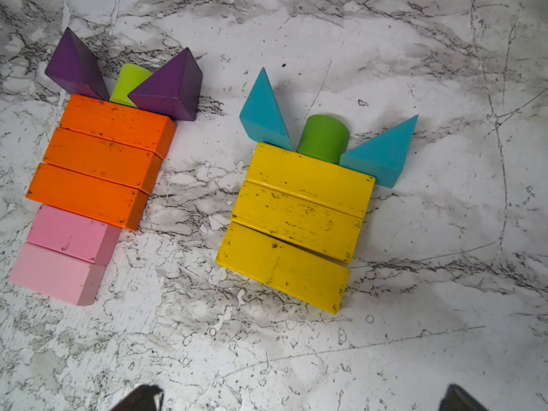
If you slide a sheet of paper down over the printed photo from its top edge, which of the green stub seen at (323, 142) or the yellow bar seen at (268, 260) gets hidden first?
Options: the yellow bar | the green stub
the green stub
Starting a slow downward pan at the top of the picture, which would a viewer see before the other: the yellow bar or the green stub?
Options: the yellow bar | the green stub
the green stub
